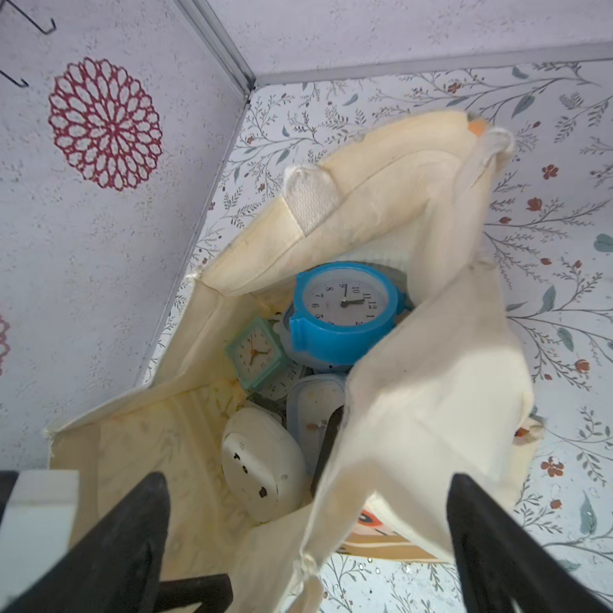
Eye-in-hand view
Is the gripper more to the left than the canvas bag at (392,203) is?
Yes
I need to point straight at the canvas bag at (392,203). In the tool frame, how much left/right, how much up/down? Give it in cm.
Right: 6.0 centimeters and up: 3.5 centimeters
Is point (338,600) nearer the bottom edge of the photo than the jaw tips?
Yes
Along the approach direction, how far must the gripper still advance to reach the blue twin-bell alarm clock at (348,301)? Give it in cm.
Approximately 23.7 centimeters
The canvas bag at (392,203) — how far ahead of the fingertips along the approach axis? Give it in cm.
Approximately 19.7 centimeters
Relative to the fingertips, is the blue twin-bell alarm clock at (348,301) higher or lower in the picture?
Higher
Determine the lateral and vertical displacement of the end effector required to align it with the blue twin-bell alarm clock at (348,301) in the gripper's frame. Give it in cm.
Right: 3.7 centimeters and down: 6.1 centimeters
